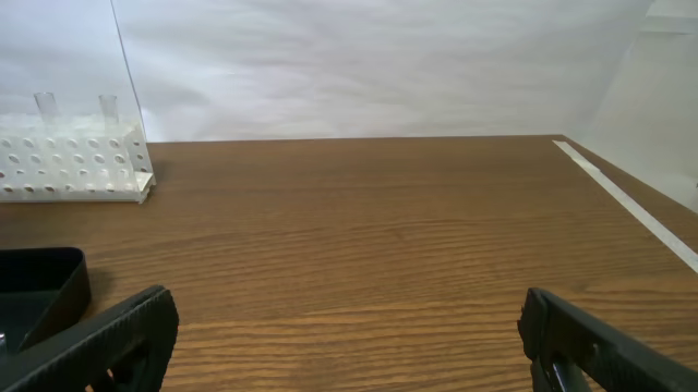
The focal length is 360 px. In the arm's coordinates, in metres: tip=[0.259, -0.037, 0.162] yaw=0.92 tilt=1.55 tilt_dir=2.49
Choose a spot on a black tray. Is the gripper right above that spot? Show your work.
Black tray: at (45, 282)
Spot straight below the gripper: below the image
Offset right in the image ≈ -0.262 m
Offset up in the image ≈ 0.155 m
Image right, in the arm's axes = (cos(yaw), sin(yaw)) = (cos(0.92), sin(0.92)) = (0.606, 0.796)
Image up, in the arm's axes = (-sin(yaw), cos(yaw)) = (-0.796, 0.606)
Move = offset right × image right + offset up × image up = -0.262 × (0.606, 0.796) + 0.155 × (-0.796, 0.606) = (-0.282, -0.115) m
Target = tip + move = (0.259, -0.037) + (-0.282, -0.115) = (-0.023, -0.152) m
Distance to move = √((-0.282)² + (-0.115)²) = 0.305 m
Lined up (within 0.02 m)? 0.305 ≥ 0.02, so no
